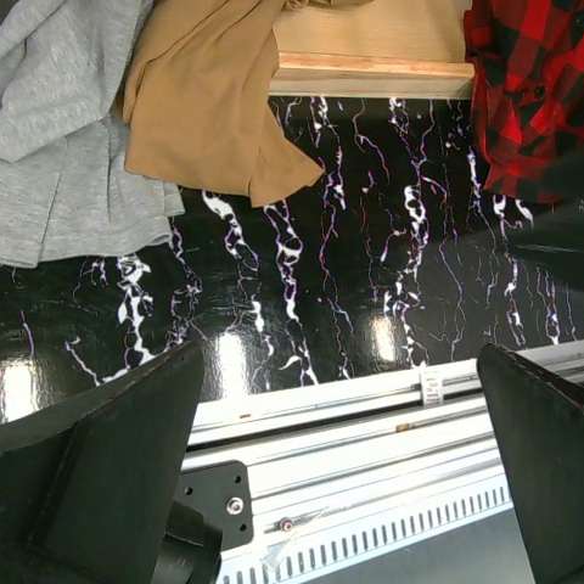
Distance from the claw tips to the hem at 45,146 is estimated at 35.3 centimetres.
